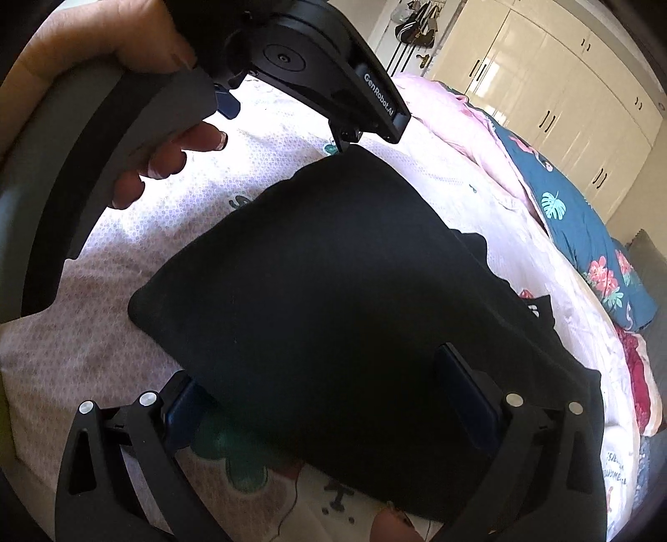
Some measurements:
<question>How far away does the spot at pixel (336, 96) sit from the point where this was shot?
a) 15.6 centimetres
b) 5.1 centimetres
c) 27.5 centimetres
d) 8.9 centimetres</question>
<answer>d) 8.9 centimetres</answer>
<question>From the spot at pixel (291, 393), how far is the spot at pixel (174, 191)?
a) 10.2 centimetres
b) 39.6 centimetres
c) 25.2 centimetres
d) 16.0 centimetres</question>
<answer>d) 16.0 centimetres</answer>
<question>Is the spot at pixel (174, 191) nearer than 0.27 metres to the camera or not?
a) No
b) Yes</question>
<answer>b) Yes</answer>
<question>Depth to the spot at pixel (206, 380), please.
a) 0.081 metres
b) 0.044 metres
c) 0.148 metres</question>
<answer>a) 0.081 metres</answer>
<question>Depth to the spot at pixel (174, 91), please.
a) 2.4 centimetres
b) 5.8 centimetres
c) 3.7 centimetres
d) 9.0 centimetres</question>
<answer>b) 5.8 centimetres</answer>
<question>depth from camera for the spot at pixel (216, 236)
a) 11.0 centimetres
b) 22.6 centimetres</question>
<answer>a) 11.0 centimetres</answer>
